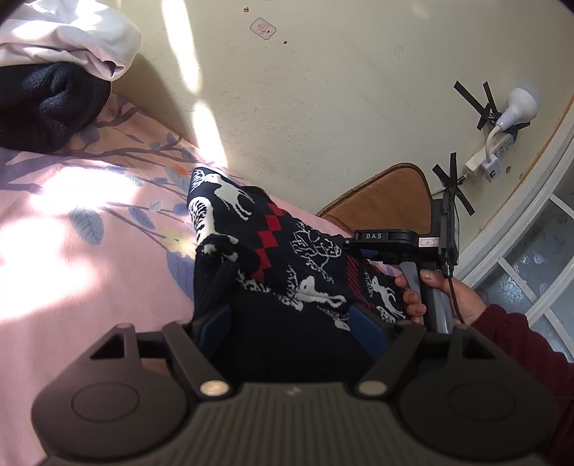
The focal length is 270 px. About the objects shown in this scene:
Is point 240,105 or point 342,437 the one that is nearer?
point 342,437

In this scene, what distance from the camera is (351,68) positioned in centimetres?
33.3

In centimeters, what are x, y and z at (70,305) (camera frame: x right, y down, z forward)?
(-10.9, 2.9, 9.4)

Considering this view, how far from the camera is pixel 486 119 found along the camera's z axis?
422mm

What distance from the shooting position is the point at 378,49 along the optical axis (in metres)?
0.317

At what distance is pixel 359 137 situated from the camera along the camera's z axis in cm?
40.8

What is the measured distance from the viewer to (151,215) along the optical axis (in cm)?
18.8

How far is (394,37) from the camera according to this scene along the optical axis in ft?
1.003

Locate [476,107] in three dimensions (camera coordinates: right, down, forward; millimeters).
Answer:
(380, -288, 404)

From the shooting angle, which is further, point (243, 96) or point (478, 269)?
point (478, 269)

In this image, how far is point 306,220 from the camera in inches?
16.62

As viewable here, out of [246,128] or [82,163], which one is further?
[246,128]

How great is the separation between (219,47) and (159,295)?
1.079 feet

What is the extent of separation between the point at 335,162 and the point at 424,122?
192mm

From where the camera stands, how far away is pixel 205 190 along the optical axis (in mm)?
227

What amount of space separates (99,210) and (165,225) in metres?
0.057

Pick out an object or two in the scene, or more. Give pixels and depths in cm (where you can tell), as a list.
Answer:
- smooth cotton bedsheet [71, 222]: 12.3 cm
- sweater [287, 251]

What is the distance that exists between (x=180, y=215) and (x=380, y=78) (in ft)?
1.190
